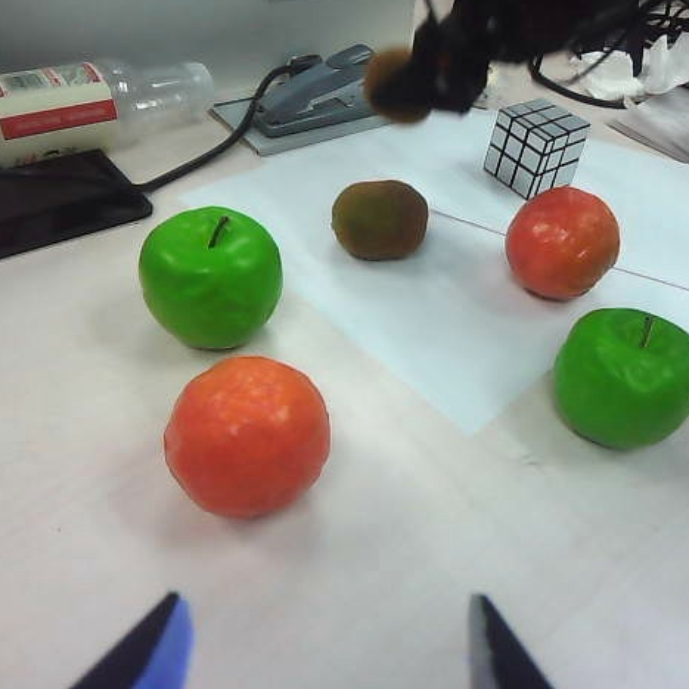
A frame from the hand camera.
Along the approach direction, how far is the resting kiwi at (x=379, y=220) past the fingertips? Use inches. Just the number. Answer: 15.0
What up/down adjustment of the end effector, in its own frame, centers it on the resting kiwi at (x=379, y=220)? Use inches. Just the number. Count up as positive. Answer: -3.0
